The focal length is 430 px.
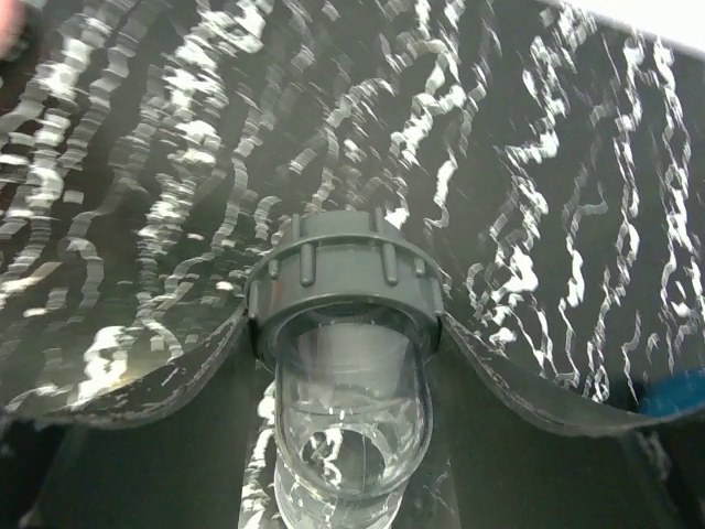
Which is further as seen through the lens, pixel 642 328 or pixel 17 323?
pixel 642 328

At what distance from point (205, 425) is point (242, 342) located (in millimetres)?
34

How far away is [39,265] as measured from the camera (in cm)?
32.1

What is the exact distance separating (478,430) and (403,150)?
0.340 metres

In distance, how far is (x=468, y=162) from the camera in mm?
414

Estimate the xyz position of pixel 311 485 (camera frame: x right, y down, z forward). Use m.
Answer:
(-0.013, 0.062, 0.123)

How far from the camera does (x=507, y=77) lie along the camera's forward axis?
45.6cm

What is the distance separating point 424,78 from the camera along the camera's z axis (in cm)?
43.6

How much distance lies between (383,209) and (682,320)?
11.81 inches

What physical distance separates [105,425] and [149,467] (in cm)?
1.1

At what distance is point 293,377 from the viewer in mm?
126

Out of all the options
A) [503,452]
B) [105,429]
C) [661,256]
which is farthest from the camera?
[661,256]

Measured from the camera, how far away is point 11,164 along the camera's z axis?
340 millimetres

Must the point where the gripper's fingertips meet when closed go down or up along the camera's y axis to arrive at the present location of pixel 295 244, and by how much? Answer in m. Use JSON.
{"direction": "up", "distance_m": 0.027}

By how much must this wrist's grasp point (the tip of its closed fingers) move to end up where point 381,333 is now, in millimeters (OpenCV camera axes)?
(9, -1, -25)

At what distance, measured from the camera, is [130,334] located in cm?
31.8

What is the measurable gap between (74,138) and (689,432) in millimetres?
431

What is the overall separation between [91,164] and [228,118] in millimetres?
119

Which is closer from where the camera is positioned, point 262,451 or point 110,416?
point 110,416

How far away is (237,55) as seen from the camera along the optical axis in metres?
0.407

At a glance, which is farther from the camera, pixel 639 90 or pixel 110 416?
pixel 639 90

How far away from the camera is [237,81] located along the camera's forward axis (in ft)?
1.307

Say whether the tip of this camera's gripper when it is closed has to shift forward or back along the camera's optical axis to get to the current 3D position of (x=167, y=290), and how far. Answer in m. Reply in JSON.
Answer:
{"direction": "forward", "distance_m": 0.182}

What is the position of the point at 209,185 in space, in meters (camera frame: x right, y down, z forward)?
(-0.124, -0.070, 0.363)

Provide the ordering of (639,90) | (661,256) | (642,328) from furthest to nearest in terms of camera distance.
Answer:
(639,90) > (661,256) > (642,328)

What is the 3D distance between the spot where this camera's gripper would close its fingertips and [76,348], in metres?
0.259

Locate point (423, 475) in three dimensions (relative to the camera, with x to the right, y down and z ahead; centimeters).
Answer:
(5.0, 15.5, 32.2)
